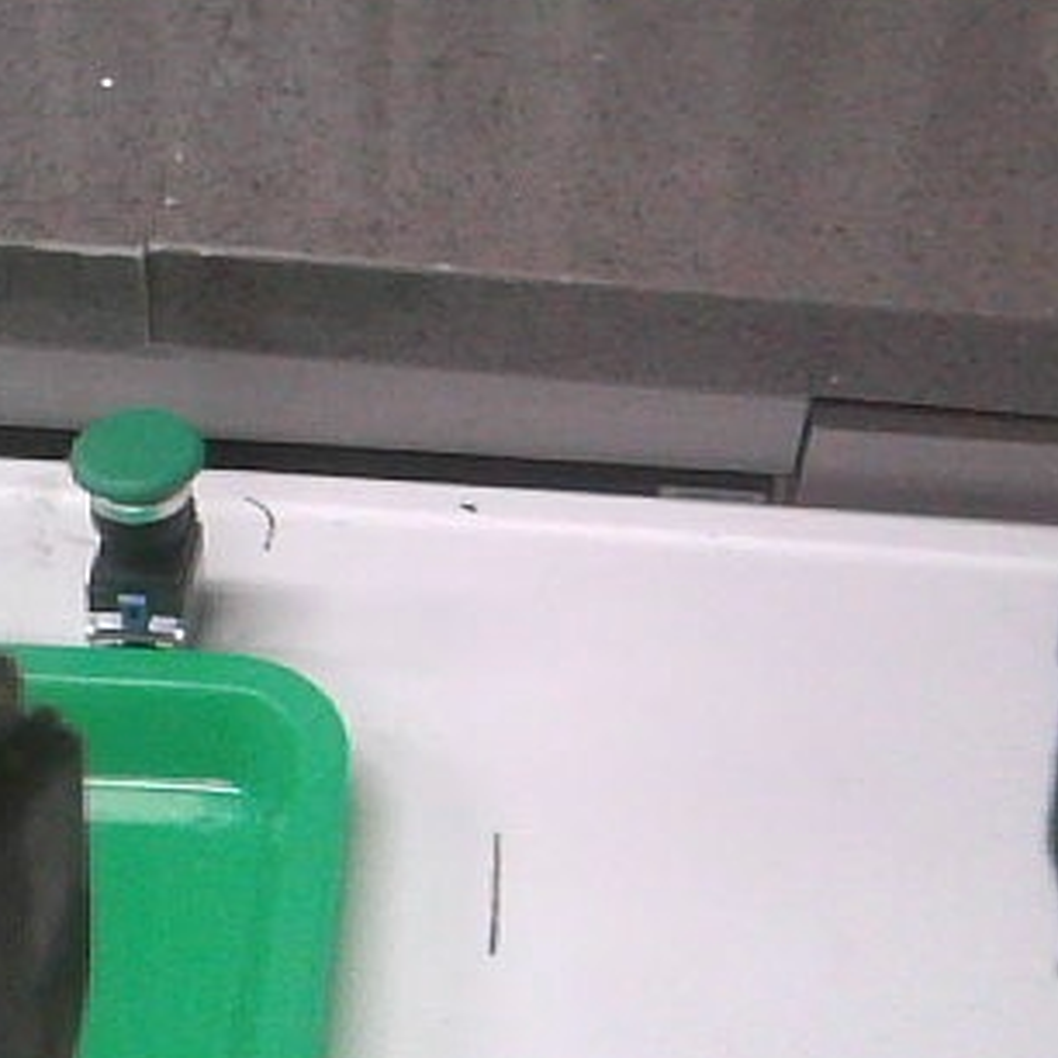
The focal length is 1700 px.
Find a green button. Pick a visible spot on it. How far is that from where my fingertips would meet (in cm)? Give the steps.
Where the fingertips would meet: at (565, 762), depth ≈ 11.7 cm
Green button: at (136, 458), depth ≈ 49.0 cm
Forward = object depth - fingertip depth = 49.0 - 11.7 = 37.3 cm
Right of the fingertips ≈ -11.4 cm
Down from the fingertips ≈ 1.5 cm
Total distance = sqrt(forward^2 + right^2 + down^2) = sqrt(37.3^2 + (-11.4)^2 + 1.5^2) = 39.0 cm
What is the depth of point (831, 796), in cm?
50.4
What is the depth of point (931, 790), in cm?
50.9
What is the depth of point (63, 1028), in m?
0.113
